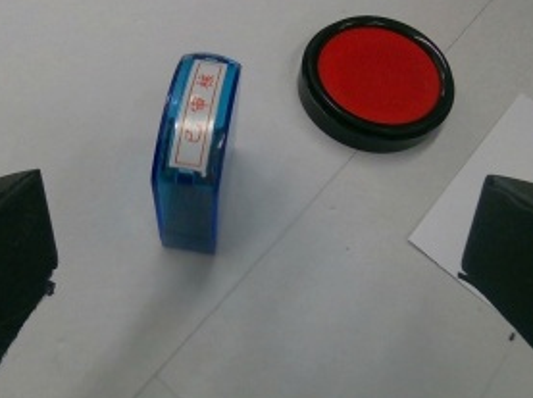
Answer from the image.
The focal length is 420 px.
**Question:** Along its longest axis, how long is the translucent blue block in cm?
**Answer:** 6.8 cm

**Question:** What would you say the width of the translucent blue block is in cm?
**Answer:** 1.8 cm

